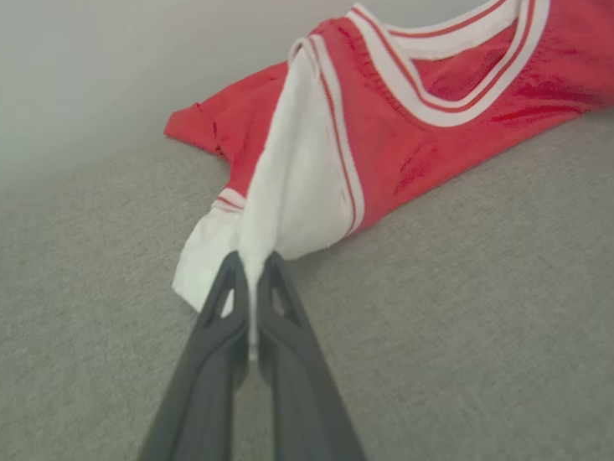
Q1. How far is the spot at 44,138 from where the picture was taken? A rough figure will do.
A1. approximately 17 inches

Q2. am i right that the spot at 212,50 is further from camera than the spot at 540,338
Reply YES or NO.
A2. YES

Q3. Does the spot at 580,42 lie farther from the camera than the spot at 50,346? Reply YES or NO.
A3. YES

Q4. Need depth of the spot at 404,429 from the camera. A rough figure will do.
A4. approximately 6 inches

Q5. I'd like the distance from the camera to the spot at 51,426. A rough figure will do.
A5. approximately 6 inches

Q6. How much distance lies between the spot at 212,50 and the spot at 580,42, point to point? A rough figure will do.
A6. approximately 13 inches

